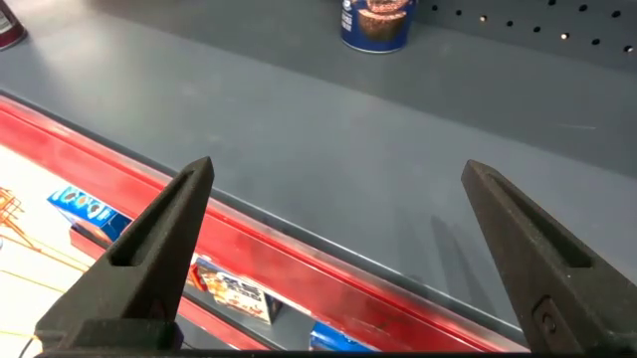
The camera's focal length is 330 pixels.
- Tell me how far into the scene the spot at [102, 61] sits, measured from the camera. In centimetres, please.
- 24.1 cm
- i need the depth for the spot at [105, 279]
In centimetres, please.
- 7.1 cm
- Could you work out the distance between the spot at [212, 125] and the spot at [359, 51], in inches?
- 5.3 in
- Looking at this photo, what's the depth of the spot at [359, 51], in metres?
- 0.263 m
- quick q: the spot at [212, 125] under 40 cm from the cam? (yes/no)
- yes
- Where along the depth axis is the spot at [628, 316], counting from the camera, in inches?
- 2.6 in
